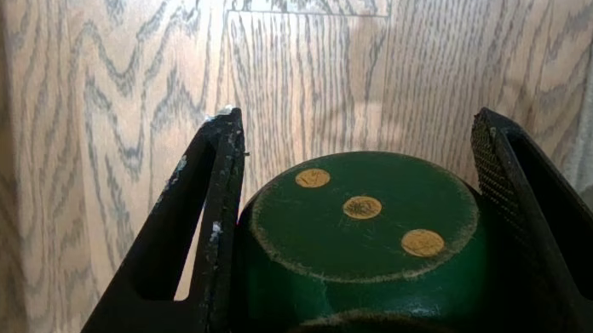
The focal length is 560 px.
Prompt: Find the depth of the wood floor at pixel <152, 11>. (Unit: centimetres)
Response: 44.6 centimetres.

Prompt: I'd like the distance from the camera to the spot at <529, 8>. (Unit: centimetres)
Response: 43.6 centimetres.

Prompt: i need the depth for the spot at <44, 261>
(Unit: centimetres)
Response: 53.4 centimetres.

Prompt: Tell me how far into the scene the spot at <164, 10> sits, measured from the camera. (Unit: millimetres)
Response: 445 millimetres.

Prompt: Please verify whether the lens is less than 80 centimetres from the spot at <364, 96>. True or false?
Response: True.

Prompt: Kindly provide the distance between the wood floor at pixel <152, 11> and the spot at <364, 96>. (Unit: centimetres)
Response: 18.5 centimetres.

